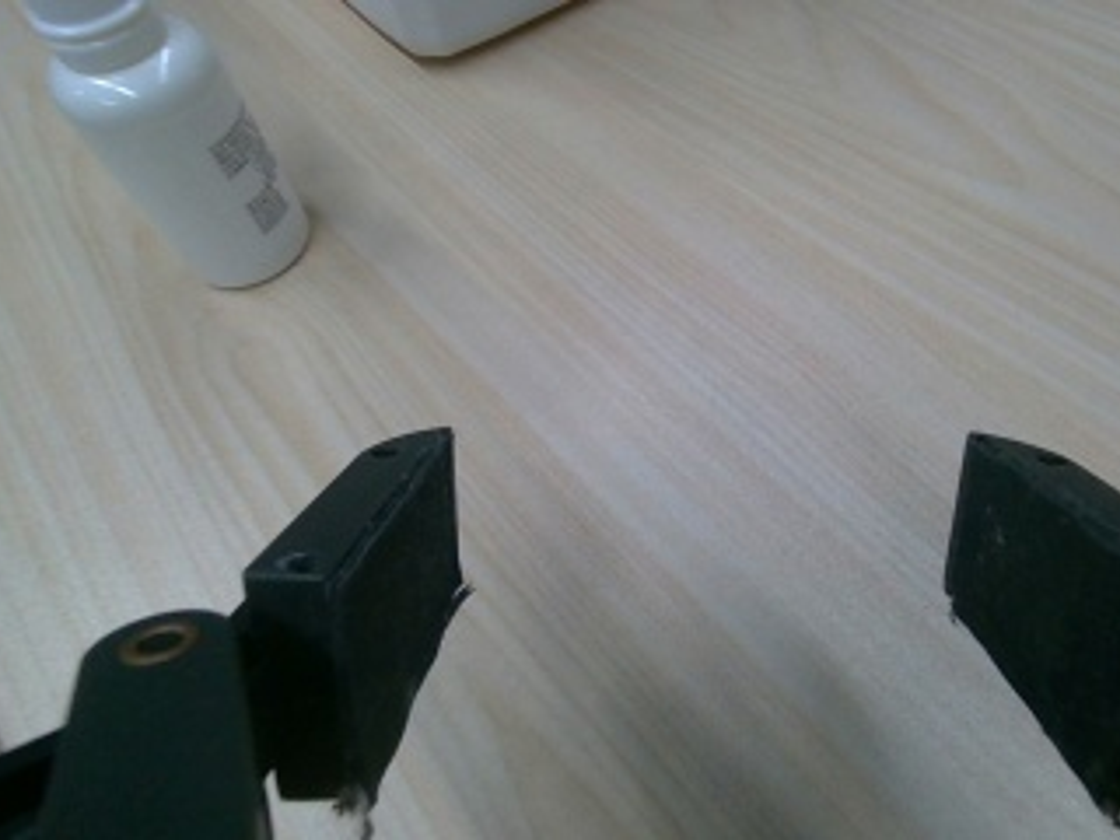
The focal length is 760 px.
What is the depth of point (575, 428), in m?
0.16
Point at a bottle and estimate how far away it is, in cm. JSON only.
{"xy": [141, 89], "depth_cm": 14.1}
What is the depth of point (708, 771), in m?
0.12
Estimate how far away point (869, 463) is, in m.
0.15
